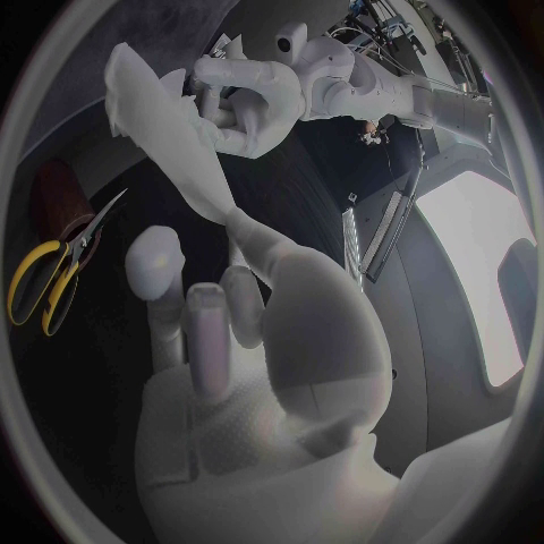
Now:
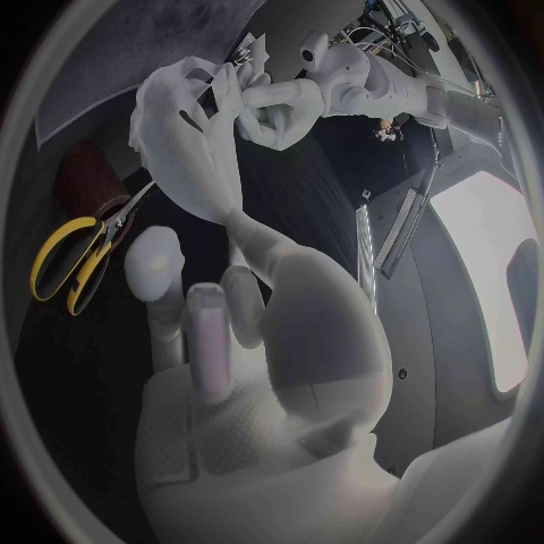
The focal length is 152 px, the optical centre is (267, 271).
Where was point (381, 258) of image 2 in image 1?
[366, 262]
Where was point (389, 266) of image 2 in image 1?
[374, 270]
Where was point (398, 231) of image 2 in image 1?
[383, 234]
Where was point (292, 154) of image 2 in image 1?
[277, 158]
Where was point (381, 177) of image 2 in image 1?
[367, 180]
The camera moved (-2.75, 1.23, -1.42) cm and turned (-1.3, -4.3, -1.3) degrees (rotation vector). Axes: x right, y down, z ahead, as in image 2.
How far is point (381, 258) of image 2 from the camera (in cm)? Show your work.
Same point in image 1: (366, 262)
Lens distortion: too large to triangulate
Depth by eye ≈ 60.2 cm
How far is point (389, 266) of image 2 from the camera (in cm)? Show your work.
Same point in image 1: (374, 270)
Lens distortion: too large to triangulate
Depth by eye ≈ 55.4 cm
